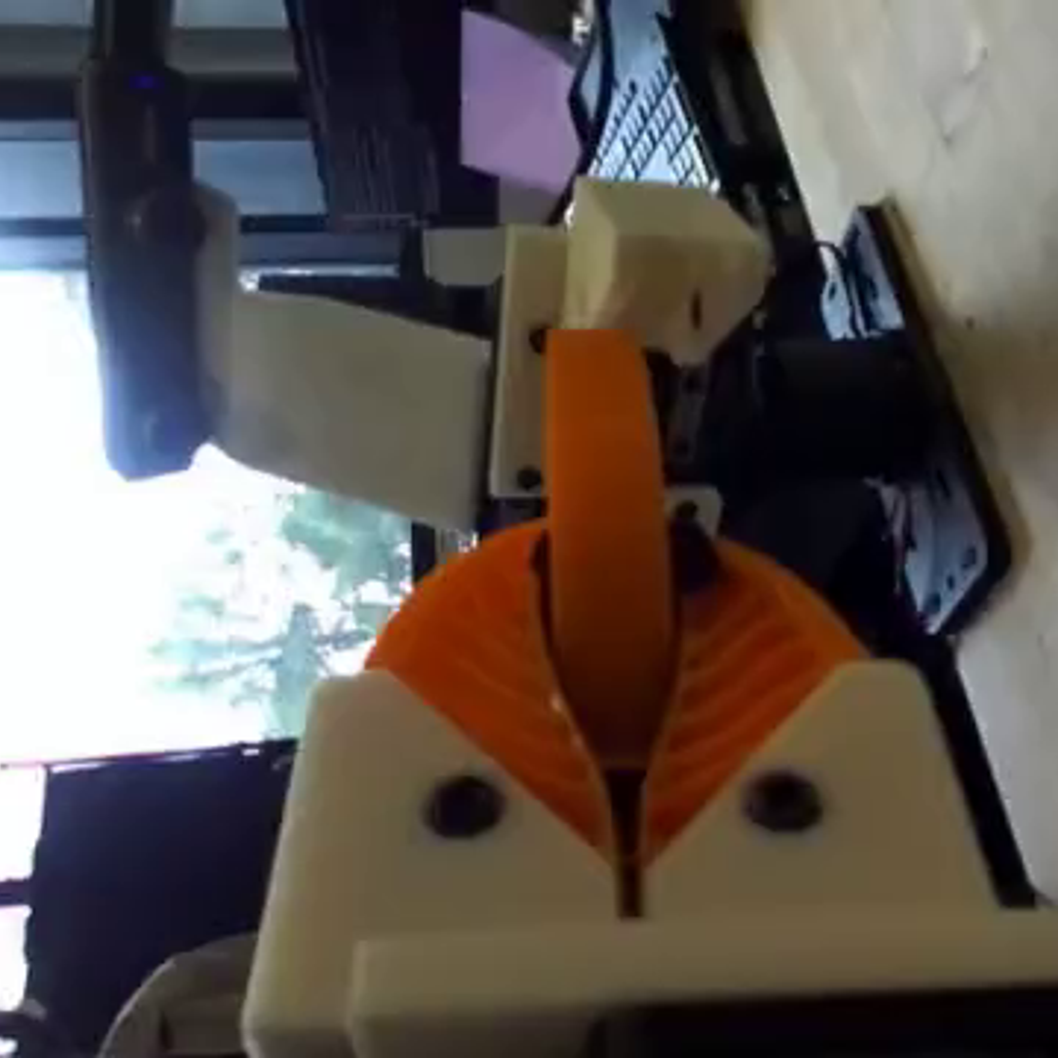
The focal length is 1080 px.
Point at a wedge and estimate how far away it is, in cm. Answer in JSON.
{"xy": [662, 260], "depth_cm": 25.0}
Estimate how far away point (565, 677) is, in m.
0.171
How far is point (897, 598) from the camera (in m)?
0.491
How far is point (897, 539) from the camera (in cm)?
48.6
